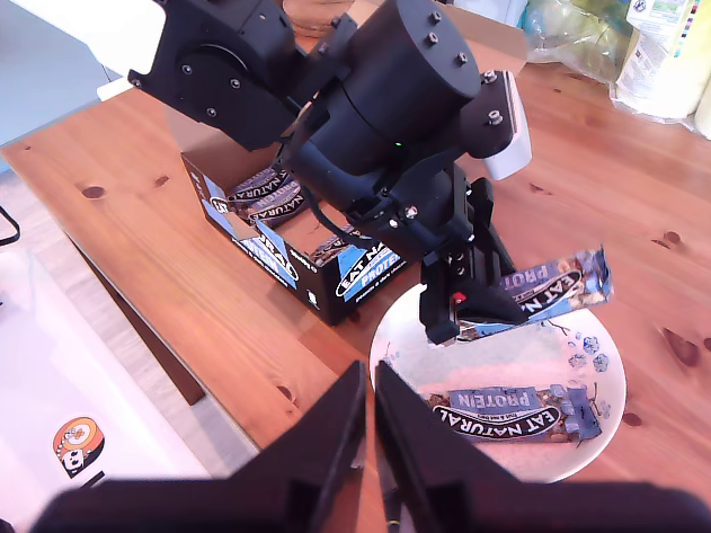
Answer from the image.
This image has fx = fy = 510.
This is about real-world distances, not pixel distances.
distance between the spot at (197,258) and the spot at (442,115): 377mm.
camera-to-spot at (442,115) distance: 248mm.
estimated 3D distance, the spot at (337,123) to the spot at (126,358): 1302mm.
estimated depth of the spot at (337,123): 257mm.
